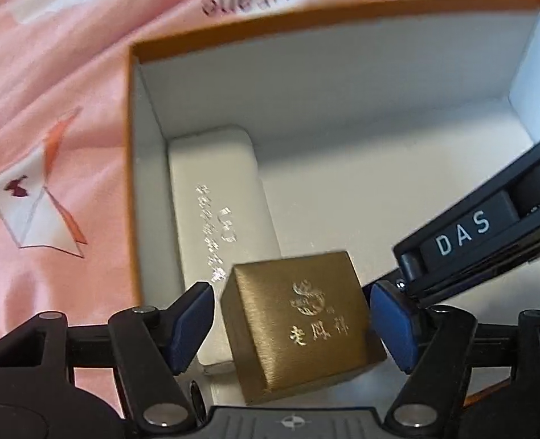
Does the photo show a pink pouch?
nope
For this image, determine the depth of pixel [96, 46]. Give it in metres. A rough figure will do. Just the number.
0.32
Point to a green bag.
can't see any green bag
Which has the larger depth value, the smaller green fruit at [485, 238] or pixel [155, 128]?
can't see any smaller green fruit
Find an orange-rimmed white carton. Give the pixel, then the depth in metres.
[336, 20], 0.23 m
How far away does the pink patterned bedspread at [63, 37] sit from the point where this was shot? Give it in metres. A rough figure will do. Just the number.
0.31
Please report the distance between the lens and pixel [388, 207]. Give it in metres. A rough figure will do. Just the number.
0.28
